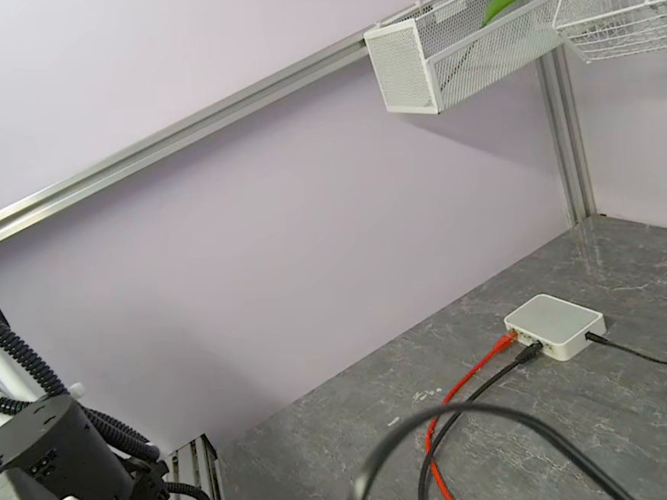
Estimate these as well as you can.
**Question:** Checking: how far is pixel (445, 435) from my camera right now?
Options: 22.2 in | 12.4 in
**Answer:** 22.2 in

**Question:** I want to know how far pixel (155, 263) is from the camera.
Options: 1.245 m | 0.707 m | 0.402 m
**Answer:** 0.707 m

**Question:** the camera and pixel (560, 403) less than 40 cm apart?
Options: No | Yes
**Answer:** No

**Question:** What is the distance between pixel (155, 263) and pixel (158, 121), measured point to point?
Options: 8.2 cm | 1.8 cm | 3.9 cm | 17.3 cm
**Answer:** 17.3 cm

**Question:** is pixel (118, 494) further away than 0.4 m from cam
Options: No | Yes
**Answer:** No

